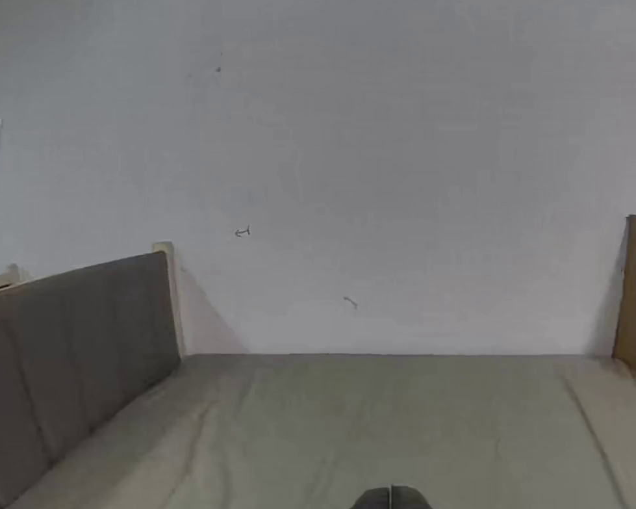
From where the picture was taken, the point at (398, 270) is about 107.7 centimetres away.
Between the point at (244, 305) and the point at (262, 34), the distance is 87.7 centimetres.
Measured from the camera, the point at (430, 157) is 103.3 centimetres away.
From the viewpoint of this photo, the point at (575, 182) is 95.5 centimetres away.
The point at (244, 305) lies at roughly 117.0 centimetres from the camera.
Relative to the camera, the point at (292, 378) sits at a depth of 94.6 centimetres.
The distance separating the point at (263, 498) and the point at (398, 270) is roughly 75.7 centimetres.
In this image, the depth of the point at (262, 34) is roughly 108.3 centimetres.
